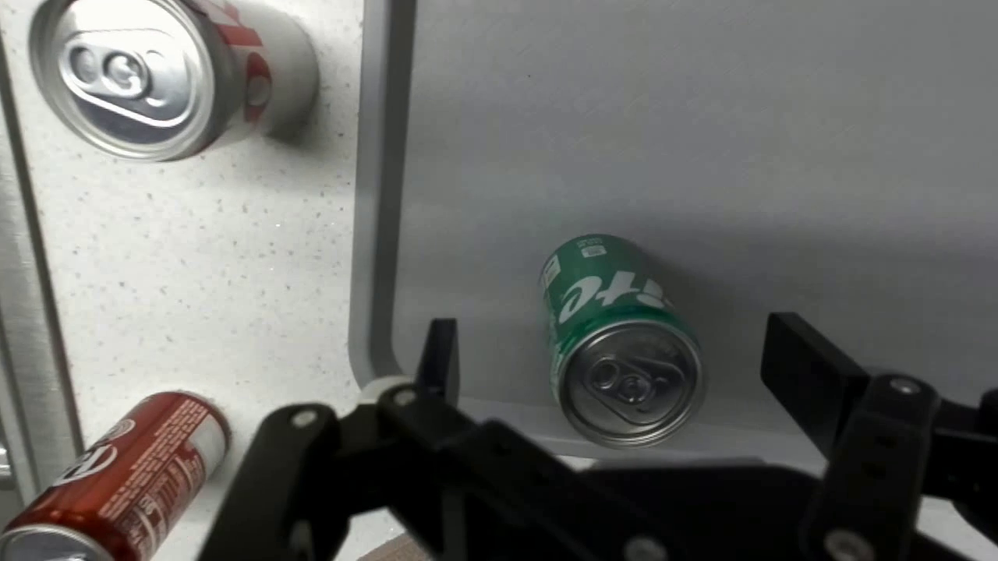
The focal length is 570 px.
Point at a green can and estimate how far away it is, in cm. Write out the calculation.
Location: (620, 340)
Opposite edges: (551, 347), (689, 332)
Apparent span = √((689 - 551)² + (347 - 332)²) = 139 px
Real span ≈ 5.0 cm
Distance from the camera = focal length · real span / apparent span = 570 · 5.0 / 139 = 20.5 cm
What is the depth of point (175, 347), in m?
0.318
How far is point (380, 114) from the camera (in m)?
0.258
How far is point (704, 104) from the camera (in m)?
0.271
